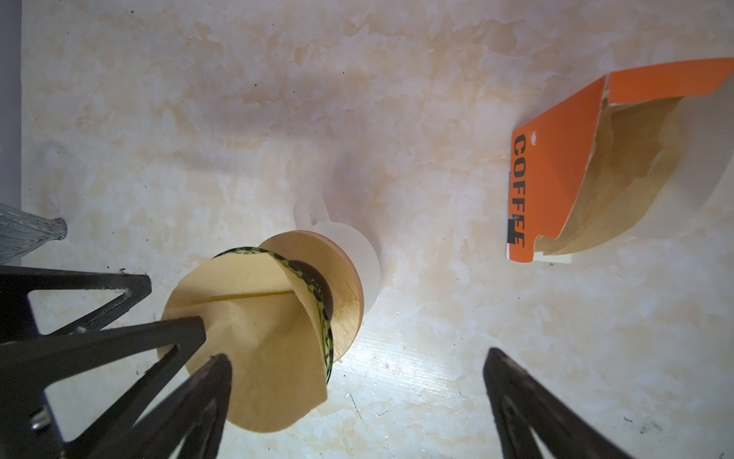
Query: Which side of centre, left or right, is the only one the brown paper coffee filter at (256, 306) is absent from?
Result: right
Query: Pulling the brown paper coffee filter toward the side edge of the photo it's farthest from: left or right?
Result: right
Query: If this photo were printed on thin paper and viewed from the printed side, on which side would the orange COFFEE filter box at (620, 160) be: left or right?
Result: right
